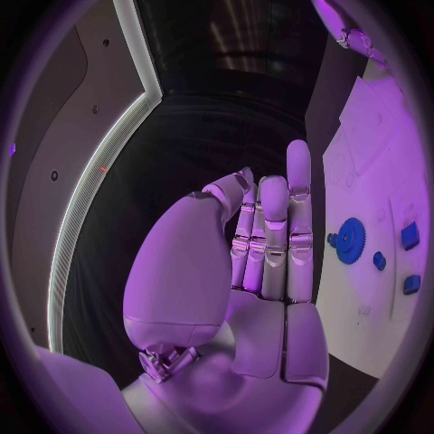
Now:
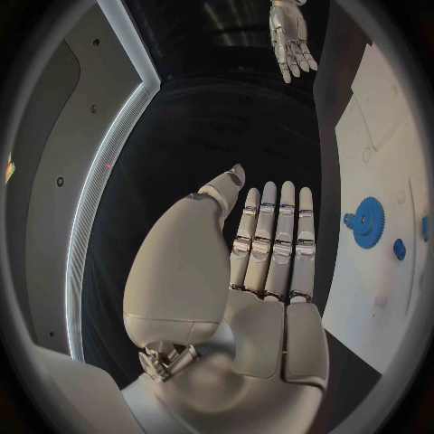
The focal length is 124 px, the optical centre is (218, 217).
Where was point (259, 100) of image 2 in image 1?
[253, 125]
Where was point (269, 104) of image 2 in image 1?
[263, 129]
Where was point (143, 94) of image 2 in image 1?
[144, 104]
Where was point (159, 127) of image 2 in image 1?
[156, 140]
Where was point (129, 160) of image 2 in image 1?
[124, 167]
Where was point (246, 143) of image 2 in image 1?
[237, 165]
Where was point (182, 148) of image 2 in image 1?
[175, 164]
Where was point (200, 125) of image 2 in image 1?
[195, 143]
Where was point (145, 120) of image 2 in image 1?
[143, 130]
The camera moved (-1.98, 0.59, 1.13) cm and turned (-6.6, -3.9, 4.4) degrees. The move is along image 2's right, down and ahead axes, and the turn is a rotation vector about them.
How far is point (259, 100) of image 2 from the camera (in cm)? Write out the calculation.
In image 1: (253, 125)
Lens distortion: too large to triangulate
Depth by eye ≈ 63.4 cm
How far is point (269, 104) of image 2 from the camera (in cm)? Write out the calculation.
In image 1: (263, 129)
Lens distortion: too large to triangulate
Depth by eye ≈ 60.8 cm
